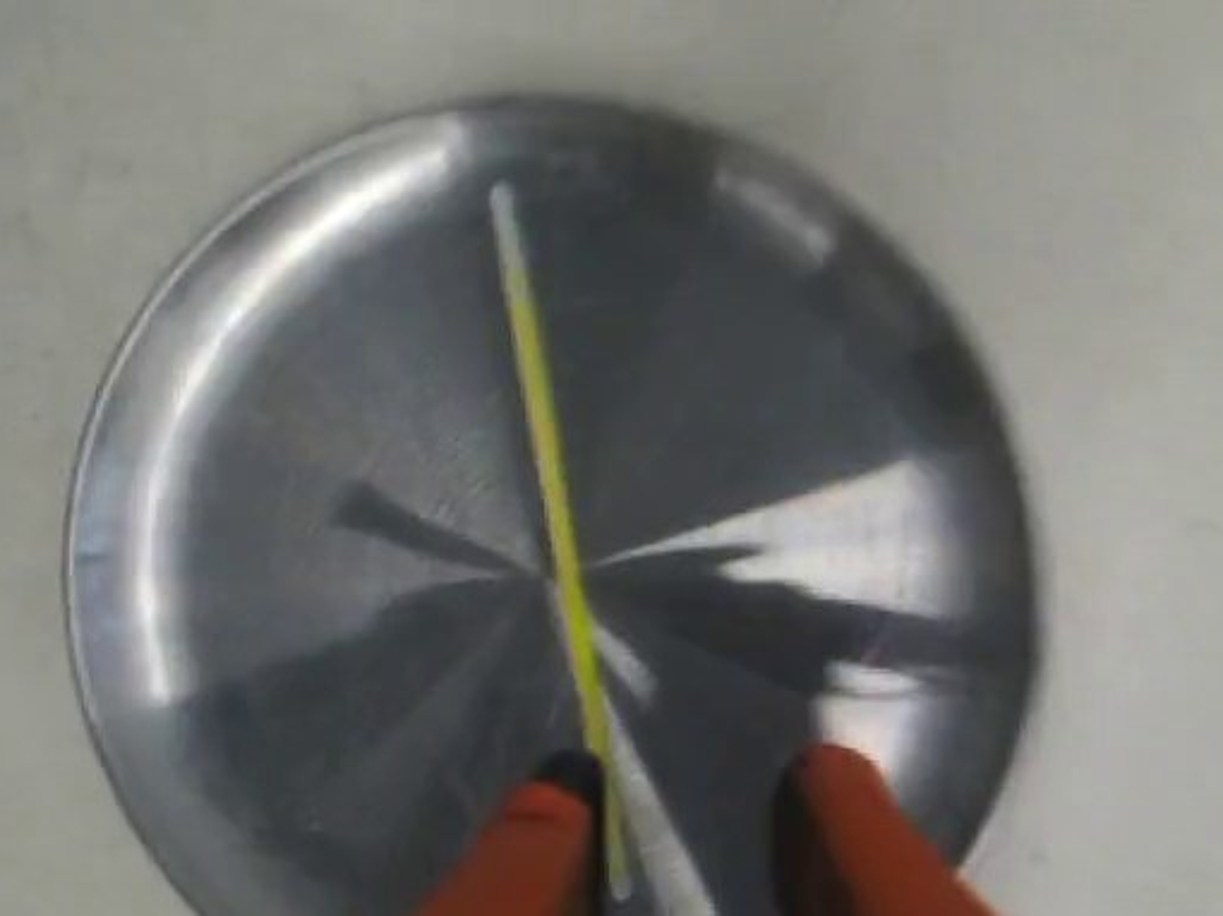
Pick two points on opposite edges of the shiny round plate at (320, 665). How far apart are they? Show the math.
True size: about 25.7 cm
Opposite edges: (82, 445), (1023, 703)
Size in the image = sqrt((1023 - 82)^2 + (703 - 445)^2) = 976 px
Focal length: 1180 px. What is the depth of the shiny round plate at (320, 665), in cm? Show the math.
Distance from the camera = focal length * true size / size in the image = 1180 * 25.7 / 976 = 31.1 cm
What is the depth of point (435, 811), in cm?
31.7
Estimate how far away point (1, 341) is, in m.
0.336
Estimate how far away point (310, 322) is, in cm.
32.3
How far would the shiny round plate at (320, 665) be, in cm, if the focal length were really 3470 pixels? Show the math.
Distance from the camera = focal length * true size / size in the image = 3470 * 25.7 / 976 = 91.4 cm
